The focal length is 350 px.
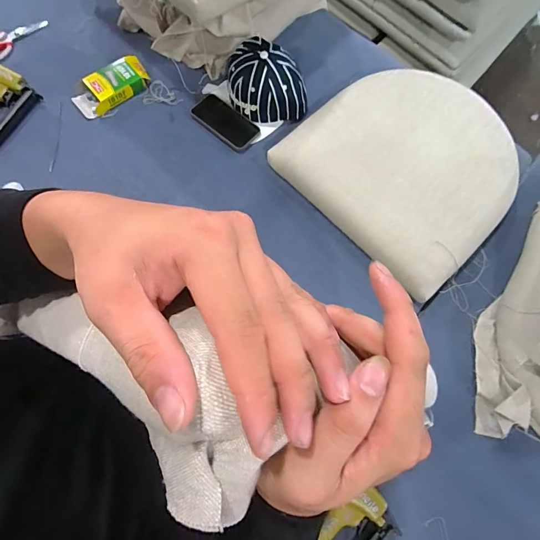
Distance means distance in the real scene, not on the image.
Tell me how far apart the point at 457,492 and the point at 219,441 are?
0.70 m

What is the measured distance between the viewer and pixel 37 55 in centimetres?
85.8

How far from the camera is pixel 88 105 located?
0.81 meters

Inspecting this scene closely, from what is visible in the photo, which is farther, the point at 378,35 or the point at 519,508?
the point at 378,35

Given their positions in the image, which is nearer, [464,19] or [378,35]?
[464,19]

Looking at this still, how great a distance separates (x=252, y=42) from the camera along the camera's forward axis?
764mm

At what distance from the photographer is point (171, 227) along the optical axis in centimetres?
15.8

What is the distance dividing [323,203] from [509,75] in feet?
6.67

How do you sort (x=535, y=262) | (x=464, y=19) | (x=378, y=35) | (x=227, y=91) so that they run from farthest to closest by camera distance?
(x=378, y=35), (x=464, y=19), (x=227, y=91), (x=535, y=262)

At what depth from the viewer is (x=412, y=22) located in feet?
4.32

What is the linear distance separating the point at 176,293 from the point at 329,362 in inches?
3.14

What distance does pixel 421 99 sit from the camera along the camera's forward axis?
0.78m

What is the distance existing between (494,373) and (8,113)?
1166mm

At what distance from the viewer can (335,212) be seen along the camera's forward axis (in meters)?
0.75

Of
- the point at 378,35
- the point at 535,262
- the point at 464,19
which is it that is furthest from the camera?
the point at 378,35

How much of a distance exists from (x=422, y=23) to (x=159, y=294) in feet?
5.18

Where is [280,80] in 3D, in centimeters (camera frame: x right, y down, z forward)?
(2.3, -41.1, 76.4)

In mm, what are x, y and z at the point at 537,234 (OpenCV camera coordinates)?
(583, -77, 767)

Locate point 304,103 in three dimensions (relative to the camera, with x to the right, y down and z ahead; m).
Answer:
(0.080, -0.388, 0.823)

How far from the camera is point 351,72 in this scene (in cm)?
90.8

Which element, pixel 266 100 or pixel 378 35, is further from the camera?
pixel 378 35

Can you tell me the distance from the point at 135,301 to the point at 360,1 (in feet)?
5.32

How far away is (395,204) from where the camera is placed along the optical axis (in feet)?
2.37
